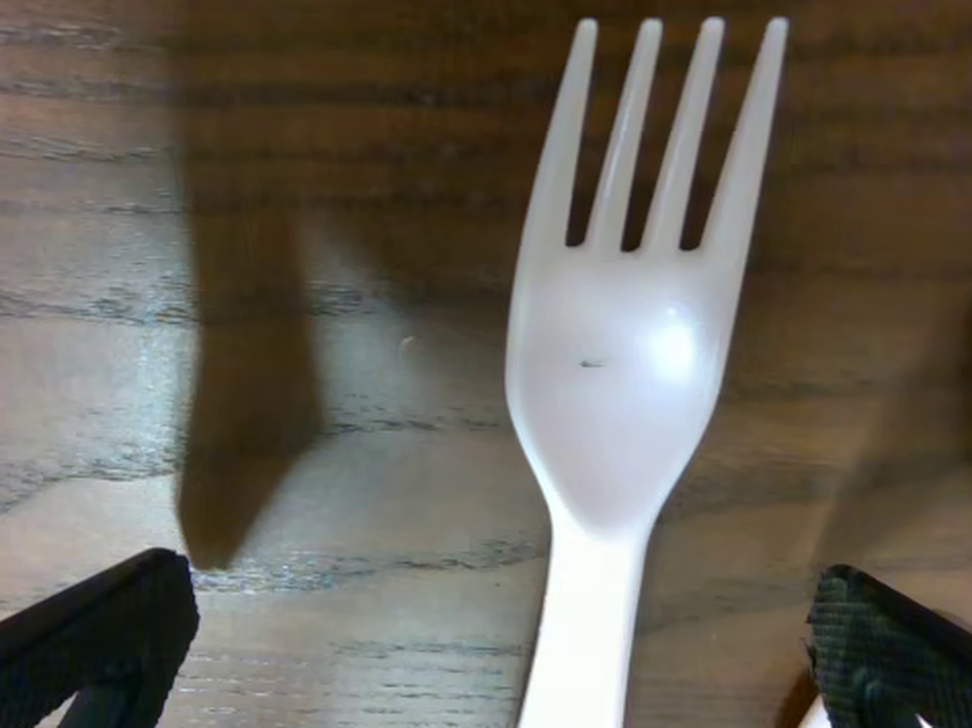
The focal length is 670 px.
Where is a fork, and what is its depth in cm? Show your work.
Pixel: (622, 314)
Opposite edges: (507, 350), (718, 391)
Size in the image = sqrt((718 - 507)^2 + (391 - 350)^2) = 215 px
Real size: about 2.7 cm
Distance from the camera = focal length * real size / size in the image = 670 * 2.7 / 215 = 8.4 cm
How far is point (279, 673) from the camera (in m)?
0.115
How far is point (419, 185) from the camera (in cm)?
7.4
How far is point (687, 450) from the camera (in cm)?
8.7
